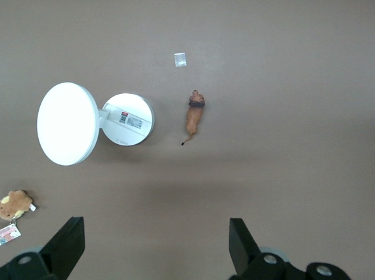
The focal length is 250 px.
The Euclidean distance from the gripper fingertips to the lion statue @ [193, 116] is 14.4 inches.
